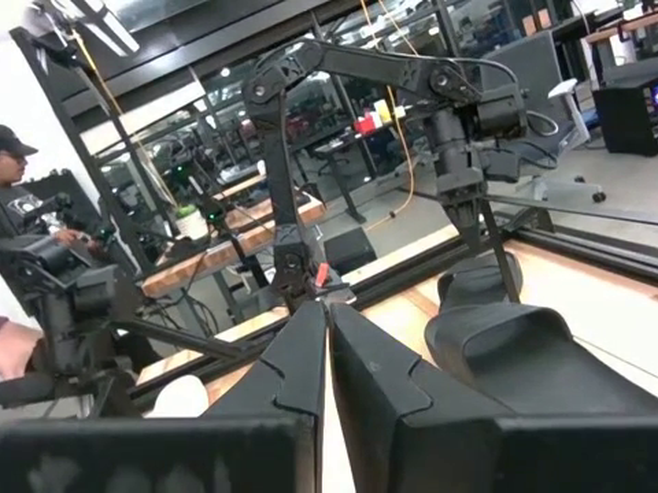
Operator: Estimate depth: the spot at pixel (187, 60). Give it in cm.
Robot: 415.8 centimetres or so.
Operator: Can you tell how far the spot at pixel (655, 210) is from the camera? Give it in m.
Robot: I'd say 2.470 metres.
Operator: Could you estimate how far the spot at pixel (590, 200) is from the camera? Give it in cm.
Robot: It's 286.0 centimetres away.
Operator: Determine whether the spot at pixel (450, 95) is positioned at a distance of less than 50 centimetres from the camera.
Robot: No
